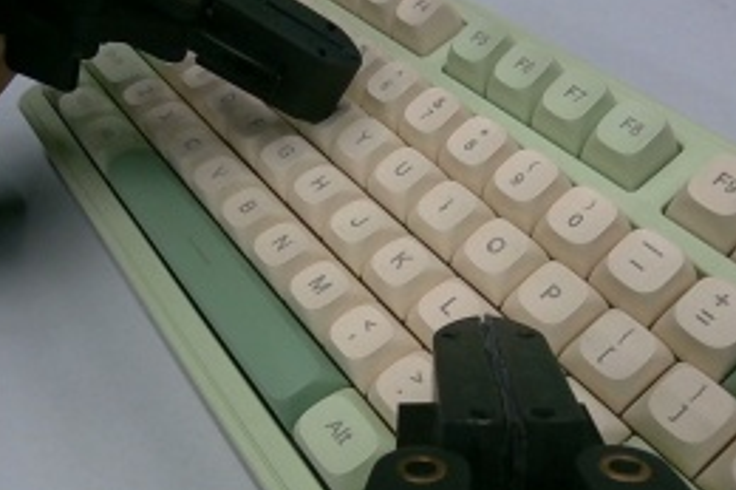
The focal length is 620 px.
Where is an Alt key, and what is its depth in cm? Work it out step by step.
Location: (335, 426)
Edge pixels: (316, 469), (374, 420)
Size in the image = sqrt((374 - 316)^2 + (469 - 420)^2) = 76 px
Actual size: about 1.6 cm
Distance from the camera = focal length * actual size / size in the image = 620 * 1.6 / 76 = 13.1 cm
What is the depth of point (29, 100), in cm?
23.2
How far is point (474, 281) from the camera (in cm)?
14.7
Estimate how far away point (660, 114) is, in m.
0.15
